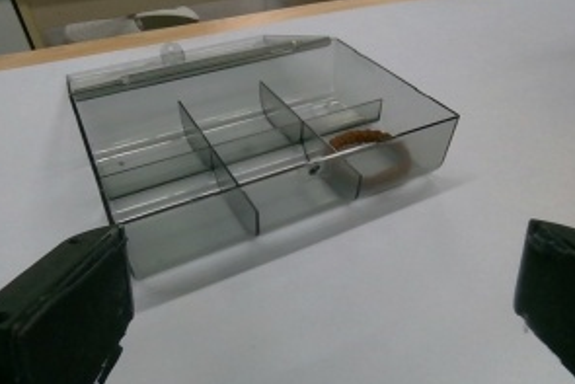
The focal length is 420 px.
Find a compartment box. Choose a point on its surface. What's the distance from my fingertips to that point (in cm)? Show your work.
Where the fingertips would meet: pixel (314, 242), depth ≈ 11.4 cm
Compartment box: pixel (273, 108), depth ≈ 28.6 cm
Forward = object depth − fingertip depth = 28.6 − 11.4 = 17.2 cm
Right of the fingertips ≈ -1.3 cm
Down from the fingertips ≈ -7.9 cm
Straight-line distance = √(forward² + right² + down²) = √(17.2² + (-1.3)² + (-7.9)²) = 19.0 cm
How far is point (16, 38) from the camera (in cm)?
119.1
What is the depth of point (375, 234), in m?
0.222
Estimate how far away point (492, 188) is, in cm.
24.9
